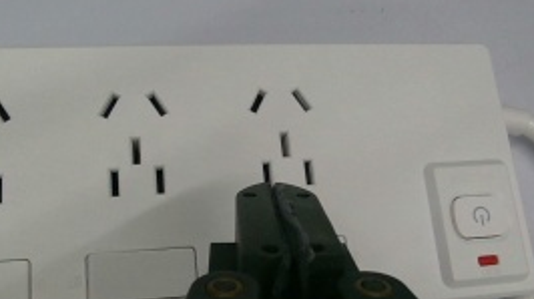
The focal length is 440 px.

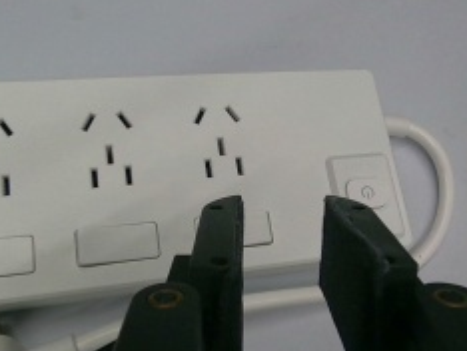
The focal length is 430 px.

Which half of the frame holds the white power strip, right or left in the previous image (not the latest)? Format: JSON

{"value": "left"}

